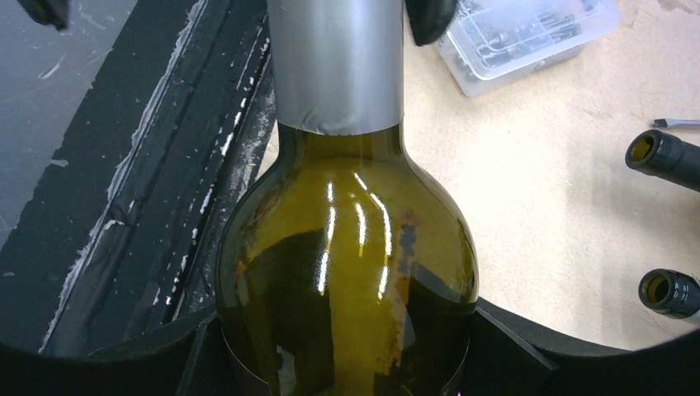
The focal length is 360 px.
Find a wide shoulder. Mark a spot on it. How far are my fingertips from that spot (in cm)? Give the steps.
Where the fingertips would meet: at (350, 290), depth ≈ 14.6 cm
Wide shoulder: at (347, 272), depth ≈ 7.4 cm
Ahead = object depth - fingertip depth = 7.4 - 14.6 = -7.2 cm
Right of the fingertips ≈ 0.0 cm
Down from the fingertips ≈ -2.1 cm
Distance = √(ahead² + right² + down²) = √((-7.2)² + 0.0² + (-2.1)²) = 7.5 cm
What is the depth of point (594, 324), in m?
0.257
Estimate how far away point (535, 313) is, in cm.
25.6
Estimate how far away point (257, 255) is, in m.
0.079
